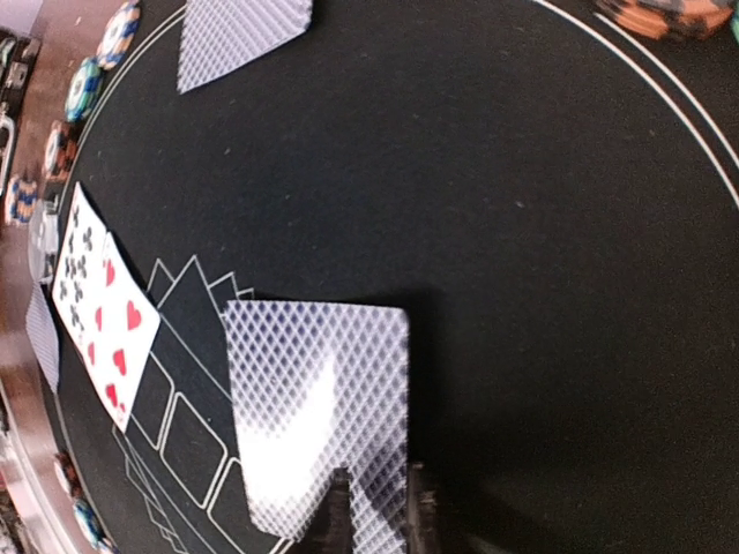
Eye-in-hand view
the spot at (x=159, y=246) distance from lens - 13.9 cm
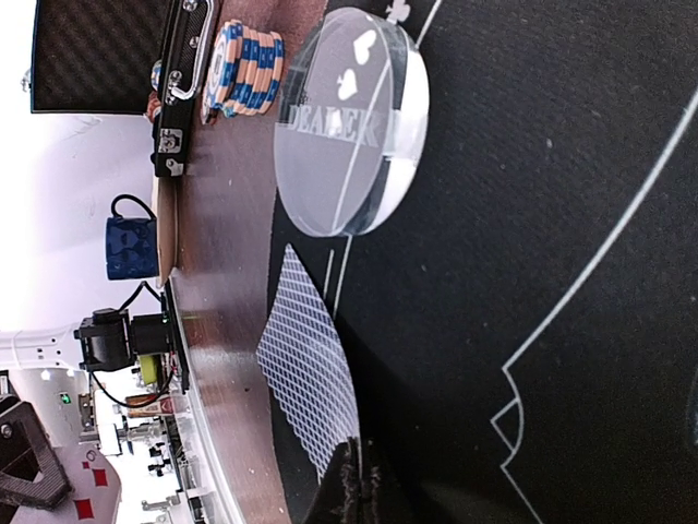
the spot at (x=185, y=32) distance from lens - 27.4 cm
